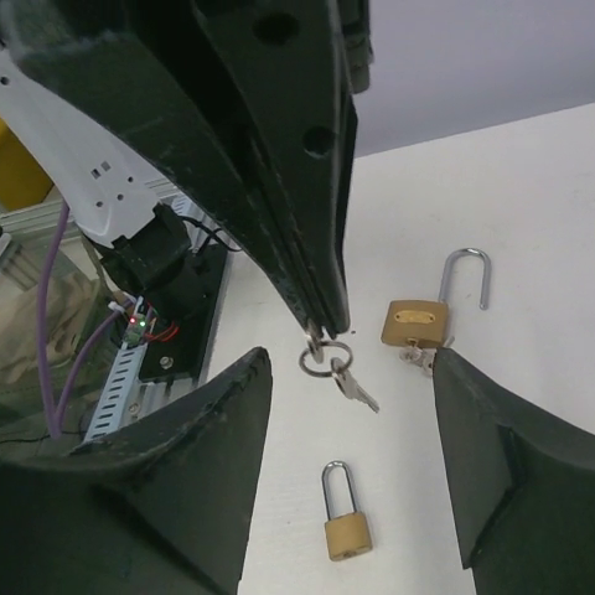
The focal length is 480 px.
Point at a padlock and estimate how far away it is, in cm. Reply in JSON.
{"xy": [348, 539], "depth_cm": 34.3}
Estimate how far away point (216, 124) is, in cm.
10.2
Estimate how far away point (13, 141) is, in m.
2.501
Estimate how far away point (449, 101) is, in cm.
71.4
